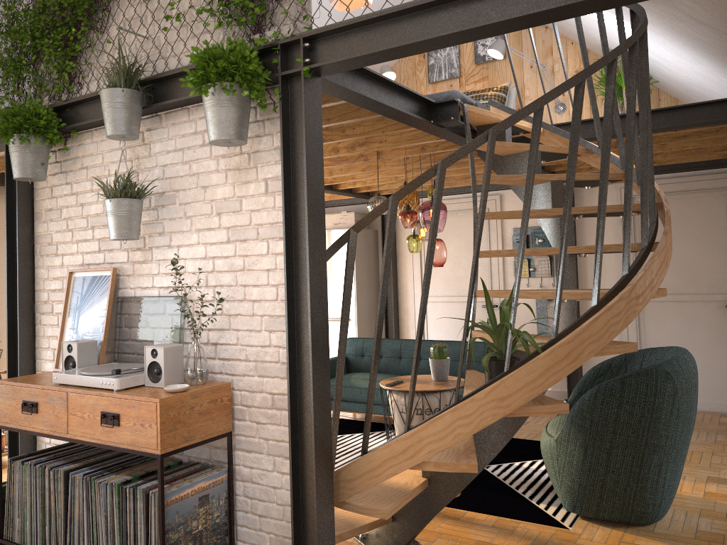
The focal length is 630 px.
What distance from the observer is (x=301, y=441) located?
2.76 meters

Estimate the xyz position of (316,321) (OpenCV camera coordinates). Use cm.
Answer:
(-20, 33, 271)

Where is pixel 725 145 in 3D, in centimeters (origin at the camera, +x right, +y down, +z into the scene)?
(305, -84, 529)

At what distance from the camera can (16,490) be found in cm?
321

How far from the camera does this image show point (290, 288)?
2.77m

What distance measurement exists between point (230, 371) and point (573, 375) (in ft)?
15.5

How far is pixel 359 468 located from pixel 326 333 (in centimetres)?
61

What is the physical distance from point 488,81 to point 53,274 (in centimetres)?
527

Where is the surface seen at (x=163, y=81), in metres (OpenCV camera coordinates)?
(-1.04, -0.85, 3.27)

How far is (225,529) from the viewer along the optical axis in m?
2.95

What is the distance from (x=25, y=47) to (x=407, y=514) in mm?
3485

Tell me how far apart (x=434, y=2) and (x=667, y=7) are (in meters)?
1.89

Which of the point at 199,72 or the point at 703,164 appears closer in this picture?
the point at 199,72

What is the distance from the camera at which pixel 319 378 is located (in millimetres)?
2711

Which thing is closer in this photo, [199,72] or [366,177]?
[199,72]

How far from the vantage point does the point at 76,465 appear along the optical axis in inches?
121

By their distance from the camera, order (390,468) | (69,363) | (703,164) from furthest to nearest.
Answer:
(703,164)
(69,363)
(390,468)

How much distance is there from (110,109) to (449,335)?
527cm

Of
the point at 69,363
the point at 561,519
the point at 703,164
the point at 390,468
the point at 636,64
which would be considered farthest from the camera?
the point at 703,164

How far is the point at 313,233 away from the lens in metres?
2.72

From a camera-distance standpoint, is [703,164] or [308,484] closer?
[308,484]

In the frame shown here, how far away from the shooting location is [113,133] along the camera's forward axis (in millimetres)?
3154

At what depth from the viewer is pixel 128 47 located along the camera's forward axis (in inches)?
137
